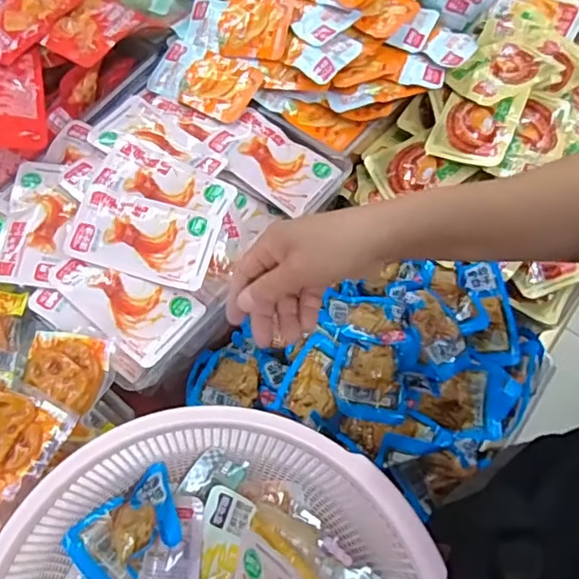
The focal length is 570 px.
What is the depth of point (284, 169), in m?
0.548
